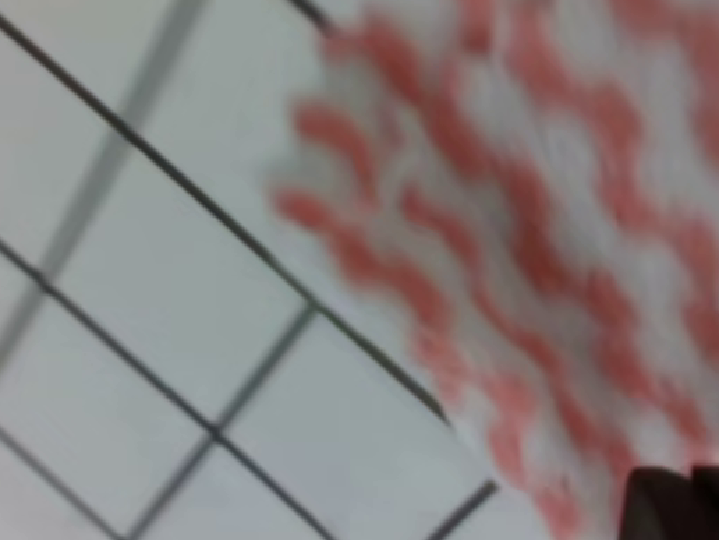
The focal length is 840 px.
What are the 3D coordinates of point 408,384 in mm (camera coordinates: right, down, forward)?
(10, 24, 176)

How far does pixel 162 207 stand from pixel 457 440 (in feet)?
0.258

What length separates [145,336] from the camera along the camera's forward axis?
0.187 m

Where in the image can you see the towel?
[571, 189]

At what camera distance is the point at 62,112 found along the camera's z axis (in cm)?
17.9

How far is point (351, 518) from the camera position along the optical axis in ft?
0.603

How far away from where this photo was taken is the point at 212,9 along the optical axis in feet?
0.543

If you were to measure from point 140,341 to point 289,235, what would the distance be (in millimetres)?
44

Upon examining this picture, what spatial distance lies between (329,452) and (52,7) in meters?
0.108

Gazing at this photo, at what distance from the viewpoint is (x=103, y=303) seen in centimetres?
18.8

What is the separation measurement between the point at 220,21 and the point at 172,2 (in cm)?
1.1

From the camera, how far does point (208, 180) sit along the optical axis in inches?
6.87

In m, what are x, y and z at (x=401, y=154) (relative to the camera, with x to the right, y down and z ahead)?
(0.008, -0.022, 0.164)

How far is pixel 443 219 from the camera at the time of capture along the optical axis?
0.538 ft

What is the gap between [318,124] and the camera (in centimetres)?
16.7
